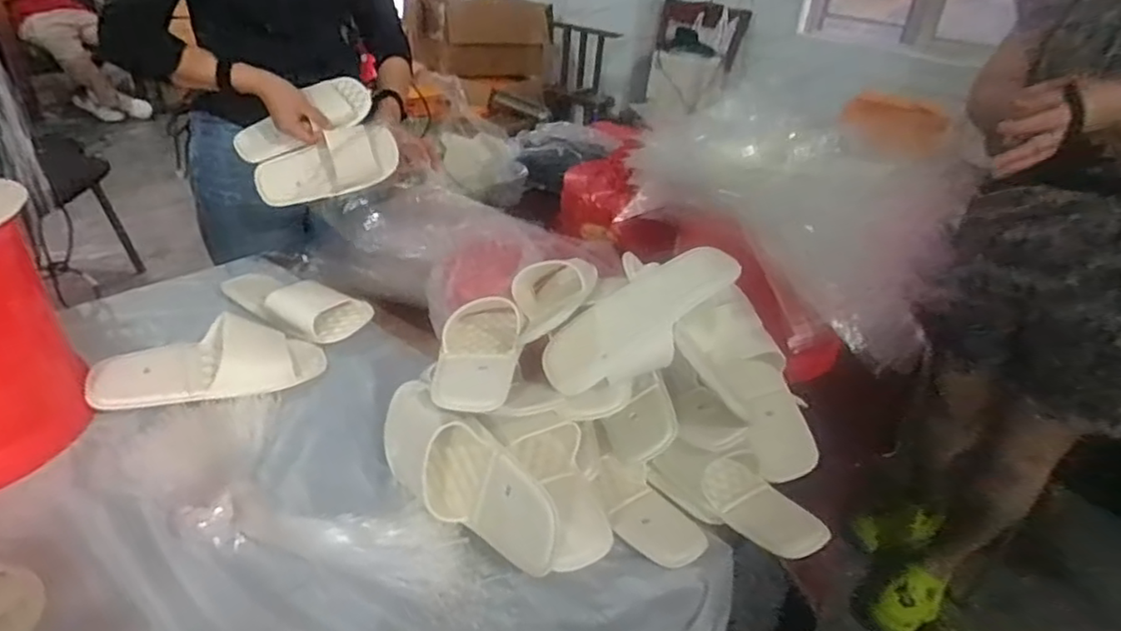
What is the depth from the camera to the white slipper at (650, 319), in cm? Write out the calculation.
Opposite edges: (554, 388), (737, 262)
Physical size parallel to the image plane ≈ 24.5 cm
Apparent size = sqrt((737 - 554)^2 + (388 - 262)^2) = 222 px
Focal length ≈ 660 px
Depth = focal length * physical size / apparent size = 660 * 24.5 / 222 = 72.8 cm
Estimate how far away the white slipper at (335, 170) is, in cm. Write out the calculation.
Opposite edges: (258, 193), (397, 144)
Physical size parallel to the image plane ≈ 25.0 cm
Apparent size = sqrt((397 - 258)^2 + (193 - 144)^2) = 147 px
Depth = focal length * physical size / apparent size = 660 * 25.0 / 147 = 112.2 cm
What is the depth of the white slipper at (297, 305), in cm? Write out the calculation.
Opposite edges: (229, 279), (359, 330)
Physical size parallel to the image plane ≈ 21.5 cm
Apparent size = sqrt((359 - 229)^2 + (330 - 279)^2) = 140 px
Depth = focal length * physical size / apparent size = 660 * 21.5 / 140 = 101.4 cm
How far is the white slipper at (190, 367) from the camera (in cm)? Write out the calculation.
Opposite edges: (85, 379), (323, 349)
Physical size parallel to the image plane ≈ 30.9 cm
Apparent size = sqrt((323 - 85)^2 + (379 - 349)^2) = 240 px
Depth = focal length * physical size / apparent size = 660 * 30.9 / 240 = 85.0 cm
